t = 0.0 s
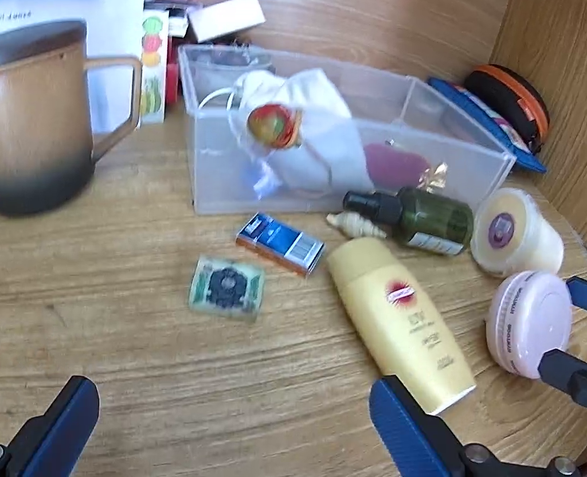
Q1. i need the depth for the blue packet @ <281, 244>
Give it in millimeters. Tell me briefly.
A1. The camera is 205 mm from the blue packet @ <281, 244>.

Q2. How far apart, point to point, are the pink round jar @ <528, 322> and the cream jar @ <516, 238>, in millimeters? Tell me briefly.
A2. Roughly 82 mm.

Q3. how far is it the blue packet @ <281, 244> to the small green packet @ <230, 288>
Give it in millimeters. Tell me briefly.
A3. Around 50 mm.

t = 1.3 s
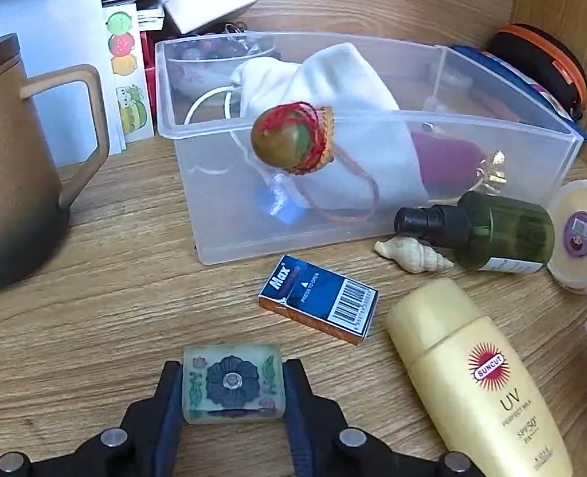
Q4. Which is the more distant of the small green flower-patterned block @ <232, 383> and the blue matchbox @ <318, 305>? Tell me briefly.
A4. The blue matchbox lies farther out.

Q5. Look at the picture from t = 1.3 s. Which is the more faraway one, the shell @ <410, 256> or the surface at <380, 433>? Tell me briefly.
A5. My answer is the shell @ <410, 256>.

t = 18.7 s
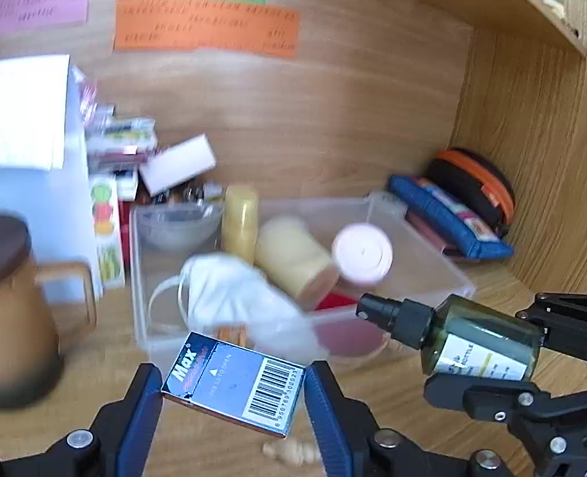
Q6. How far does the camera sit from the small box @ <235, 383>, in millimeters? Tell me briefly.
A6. The camera is 112 mm from the small box @ <235, 383>.

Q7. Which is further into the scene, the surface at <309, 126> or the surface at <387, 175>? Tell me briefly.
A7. The surface at <387, 175> sits farther back.

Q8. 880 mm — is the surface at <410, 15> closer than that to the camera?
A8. Yep

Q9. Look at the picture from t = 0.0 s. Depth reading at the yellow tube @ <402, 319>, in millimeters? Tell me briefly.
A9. The camera is 161 mm from the yellow tube @ <402, 319>.

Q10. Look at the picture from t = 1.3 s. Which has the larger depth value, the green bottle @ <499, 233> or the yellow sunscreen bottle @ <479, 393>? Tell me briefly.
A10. The green bottle, by depth.

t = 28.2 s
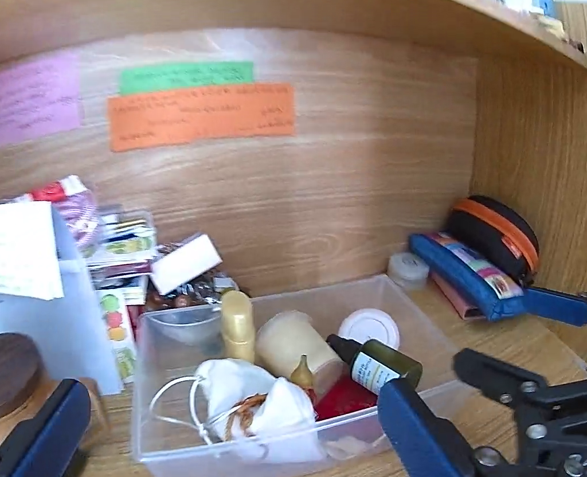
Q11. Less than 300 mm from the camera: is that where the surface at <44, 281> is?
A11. Yep

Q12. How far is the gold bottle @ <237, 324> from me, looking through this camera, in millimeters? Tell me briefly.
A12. Its depth is about 257 mm.

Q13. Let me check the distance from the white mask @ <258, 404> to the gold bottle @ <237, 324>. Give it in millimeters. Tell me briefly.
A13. That's roughly 69 mm.

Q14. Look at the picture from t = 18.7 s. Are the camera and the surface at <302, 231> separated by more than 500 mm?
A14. Nope

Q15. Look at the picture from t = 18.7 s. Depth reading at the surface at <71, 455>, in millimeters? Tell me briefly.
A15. Its depth is about 56 mm.

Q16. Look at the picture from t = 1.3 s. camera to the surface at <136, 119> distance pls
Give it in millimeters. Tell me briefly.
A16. Looks like 235 mm.

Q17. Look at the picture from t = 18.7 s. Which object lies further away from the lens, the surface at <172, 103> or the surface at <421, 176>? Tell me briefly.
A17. The surface at <421, 176> lies farther out.

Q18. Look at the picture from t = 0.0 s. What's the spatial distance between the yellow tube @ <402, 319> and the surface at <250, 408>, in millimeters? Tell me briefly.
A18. I'd say 82 mm.

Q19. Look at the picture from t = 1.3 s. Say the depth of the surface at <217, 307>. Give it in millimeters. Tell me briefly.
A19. Close to 146 mm.

